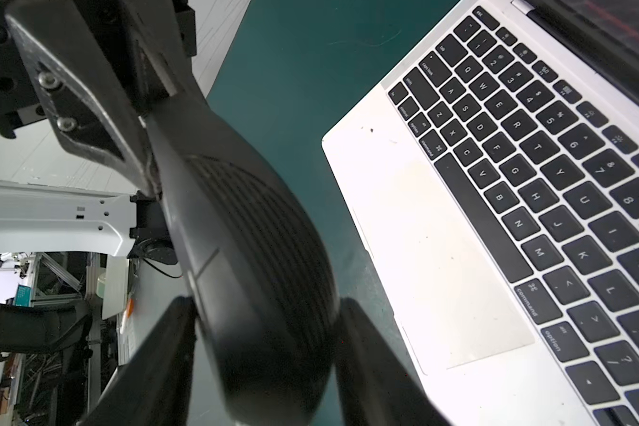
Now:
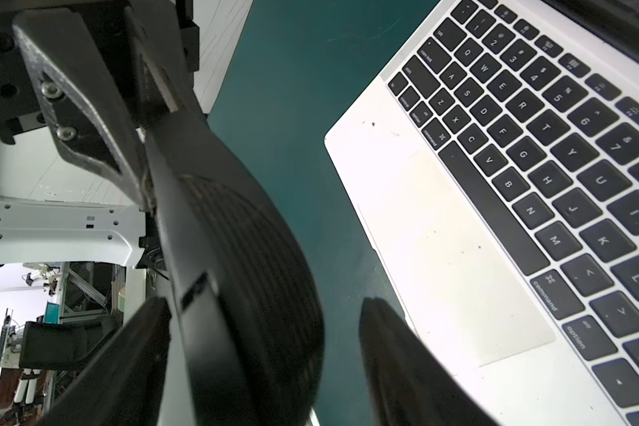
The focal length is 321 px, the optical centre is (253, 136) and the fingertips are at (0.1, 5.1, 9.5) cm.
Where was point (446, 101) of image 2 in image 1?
[444, 114]
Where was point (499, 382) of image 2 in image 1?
[480, 379]
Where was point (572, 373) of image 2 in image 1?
[547, 372]
